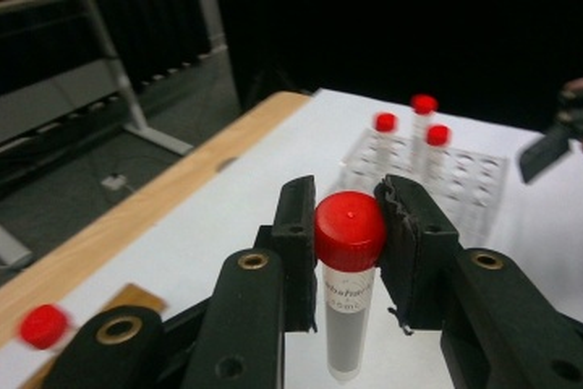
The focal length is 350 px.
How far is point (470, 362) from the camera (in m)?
0.065
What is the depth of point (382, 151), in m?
0.341
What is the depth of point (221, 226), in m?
0.408
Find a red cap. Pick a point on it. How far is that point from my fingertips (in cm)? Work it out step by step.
Where the fingertips would meet: at (345, 218), depth ≈ 11.4 cm
Red cap: at (350, 222), depth ≈ 8.4 cm
Ahead = object depth − fingertip depth = 8.4 − 11.4 = -3.0 cm
Right of the fingertips ≈ -0.1 cm
Down from the fingertips ≈ -0.1 cm
Straight-line distance = √(ahead² + right² + down²) = √((-3.0)² + (-0.1)² + (-0.1)²) = 3.0 cm
